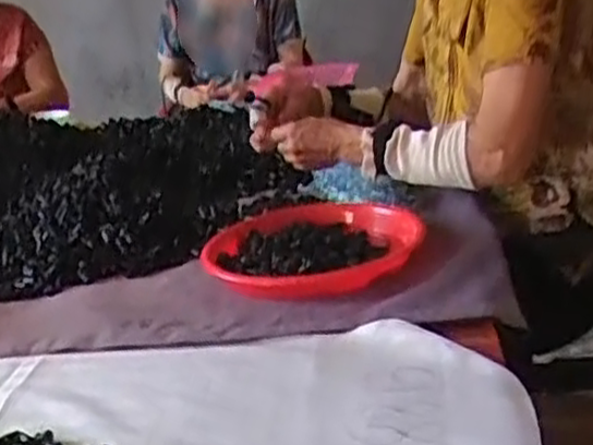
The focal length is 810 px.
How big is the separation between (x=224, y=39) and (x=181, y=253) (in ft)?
2.167

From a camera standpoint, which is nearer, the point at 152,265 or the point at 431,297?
the point at 431,297

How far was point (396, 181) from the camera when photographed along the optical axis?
85.1cm

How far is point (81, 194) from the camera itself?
1.013m

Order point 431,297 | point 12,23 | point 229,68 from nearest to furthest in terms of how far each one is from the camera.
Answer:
point 431,297
point 229,68
point 12,23

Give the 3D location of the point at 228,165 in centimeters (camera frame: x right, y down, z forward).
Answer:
(-9.1, -7.7, 108.1)

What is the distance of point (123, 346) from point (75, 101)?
147.0 centimetres

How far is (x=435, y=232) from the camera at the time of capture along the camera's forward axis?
2.513ft

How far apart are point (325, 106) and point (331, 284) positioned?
0.975 ft

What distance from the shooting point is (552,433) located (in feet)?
2.898

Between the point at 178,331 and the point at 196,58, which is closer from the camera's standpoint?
the point at 178,331

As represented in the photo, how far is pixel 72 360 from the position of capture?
0.745m

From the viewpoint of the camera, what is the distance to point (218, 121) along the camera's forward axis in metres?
1.275

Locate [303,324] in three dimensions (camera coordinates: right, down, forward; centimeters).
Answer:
(0.6, 9.2, 72.9)

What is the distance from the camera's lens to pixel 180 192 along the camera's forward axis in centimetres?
100.1

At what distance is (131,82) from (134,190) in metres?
1.048

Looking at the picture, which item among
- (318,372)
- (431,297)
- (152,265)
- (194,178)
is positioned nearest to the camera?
(318,372)

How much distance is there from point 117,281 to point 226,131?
41.5cm

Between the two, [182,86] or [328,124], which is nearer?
[328,124]

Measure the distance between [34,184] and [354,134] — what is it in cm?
53.3

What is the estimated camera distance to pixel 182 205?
3.177 ft

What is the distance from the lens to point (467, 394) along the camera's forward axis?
22.89 inches

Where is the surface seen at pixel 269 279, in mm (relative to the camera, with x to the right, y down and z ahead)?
(-26, 55, 770)
